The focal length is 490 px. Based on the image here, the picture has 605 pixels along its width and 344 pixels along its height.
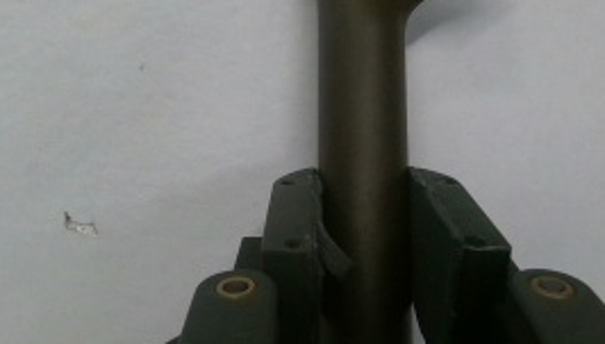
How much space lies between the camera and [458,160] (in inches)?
4.68

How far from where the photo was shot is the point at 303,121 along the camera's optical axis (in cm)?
11.7

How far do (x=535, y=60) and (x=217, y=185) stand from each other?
8.7cm

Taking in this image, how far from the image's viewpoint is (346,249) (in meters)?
0.09

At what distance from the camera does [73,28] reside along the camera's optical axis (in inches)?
4.54

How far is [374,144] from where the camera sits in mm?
91

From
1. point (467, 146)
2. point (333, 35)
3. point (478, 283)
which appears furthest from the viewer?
point (467, 146)

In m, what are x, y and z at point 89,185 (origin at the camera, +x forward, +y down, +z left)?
(0.109, 0.003, 0.047)

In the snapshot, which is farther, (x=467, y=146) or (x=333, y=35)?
(x=467, y=146)

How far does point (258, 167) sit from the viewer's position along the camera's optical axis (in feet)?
0.37

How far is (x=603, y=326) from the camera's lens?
0.197 feet

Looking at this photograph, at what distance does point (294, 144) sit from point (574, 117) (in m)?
0.07

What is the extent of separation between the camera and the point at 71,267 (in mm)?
105

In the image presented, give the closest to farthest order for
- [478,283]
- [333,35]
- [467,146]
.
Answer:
[478,283] < [333,35] < [467,146]

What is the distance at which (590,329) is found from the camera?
0.06 m

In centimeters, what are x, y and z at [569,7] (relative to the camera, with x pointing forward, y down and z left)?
(13.1, -4.3, -7.1)

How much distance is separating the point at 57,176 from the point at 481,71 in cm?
10.3

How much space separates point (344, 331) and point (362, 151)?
3.3cm

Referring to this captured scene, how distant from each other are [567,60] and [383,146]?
0.228 ft

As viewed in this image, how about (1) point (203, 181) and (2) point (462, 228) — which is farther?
(1) point (203, 181)

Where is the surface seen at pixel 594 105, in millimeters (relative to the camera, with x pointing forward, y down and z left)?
(126, -17, -75)

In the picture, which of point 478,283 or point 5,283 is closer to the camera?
point 478,283

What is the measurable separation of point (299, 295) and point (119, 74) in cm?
7.1
